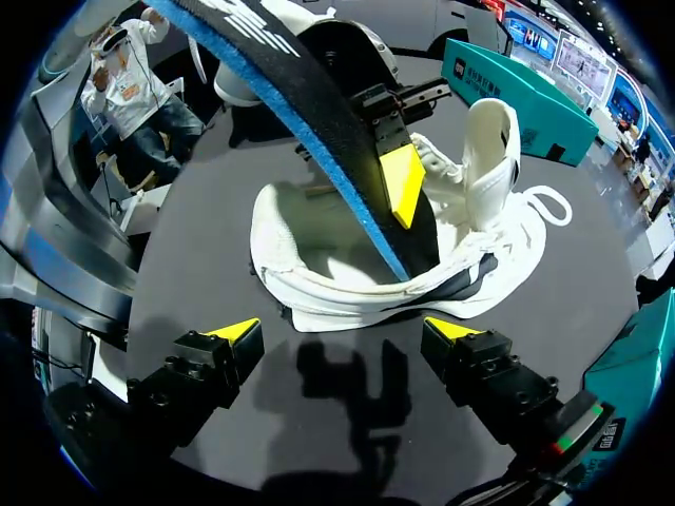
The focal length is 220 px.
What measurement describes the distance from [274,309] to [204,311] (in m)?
0.084

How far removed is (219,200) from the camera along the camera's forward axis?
0.274 meters

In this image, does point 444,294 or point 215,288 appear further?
point 215,288

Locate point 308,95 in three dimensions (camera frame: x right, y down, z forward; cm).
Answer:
(-1.3, -5.6, 7.1)

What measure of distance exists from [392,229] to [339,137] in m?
0.047

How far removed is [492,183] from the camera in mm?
86

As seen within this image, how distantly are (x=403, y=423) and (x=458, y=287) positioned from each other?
129mm

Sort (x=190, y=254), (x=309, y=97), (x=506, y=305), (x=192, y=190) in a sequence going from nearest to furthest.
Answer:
(x=309, y=97) → (x=506, y=305) → (x=190, y=254) → (x=192, y=190)

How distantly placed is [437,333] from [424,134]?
334 millimetres

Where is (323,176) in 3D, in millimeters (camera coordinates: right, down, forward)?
(-25, -85, 281)

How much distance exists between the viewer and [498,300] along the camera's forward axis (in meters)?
0.170

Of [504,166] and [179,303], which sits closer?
[504,166]

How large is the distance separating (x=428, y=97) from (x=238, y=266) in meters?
0.238

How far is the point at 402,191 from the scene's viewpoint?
103 millimetres

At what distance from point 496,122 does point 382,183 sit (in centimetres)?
8.0

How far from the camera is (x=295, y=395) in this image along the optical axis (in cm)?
15.9

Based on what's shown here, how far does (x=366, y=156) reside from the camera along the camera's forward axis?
0.102m

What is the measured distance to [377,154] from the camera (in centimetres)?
11.9

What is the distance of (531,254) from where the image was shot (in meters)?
0.153

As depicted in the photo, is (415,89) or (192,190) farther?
(192,190)

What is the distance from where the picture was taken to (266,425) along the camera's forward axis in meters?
0.143

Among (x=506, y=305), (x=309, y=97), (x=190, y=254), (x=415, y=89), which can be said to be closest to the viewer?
(x=309, y=97)

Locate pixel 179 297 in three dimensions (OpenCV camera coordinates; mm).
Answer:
(-191, 65, 207)
